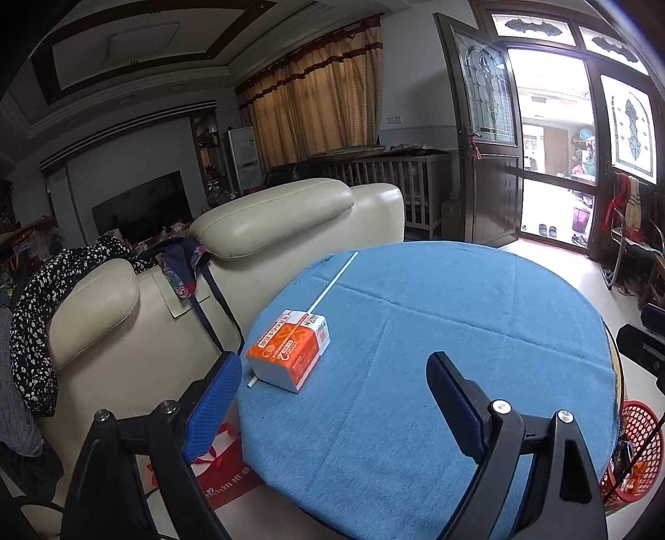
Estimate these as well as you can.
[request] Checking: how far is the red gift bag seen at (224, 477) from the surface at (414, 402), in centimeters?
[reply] 64.6 centimeters
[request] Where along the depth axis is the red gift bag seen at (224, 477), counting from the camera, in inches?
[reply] 22.2 inches
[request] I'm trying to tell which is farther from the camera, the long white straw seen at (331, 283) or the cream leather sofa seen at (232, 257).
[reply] the long white straw
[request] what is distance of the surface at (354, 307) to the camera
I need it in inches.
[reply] 23.3 inches
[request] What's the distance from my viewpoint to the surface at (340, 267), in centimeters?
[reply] 76.8 centimeters
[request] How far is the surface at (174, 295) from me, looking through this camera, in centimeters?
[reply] 51.9 centimeters
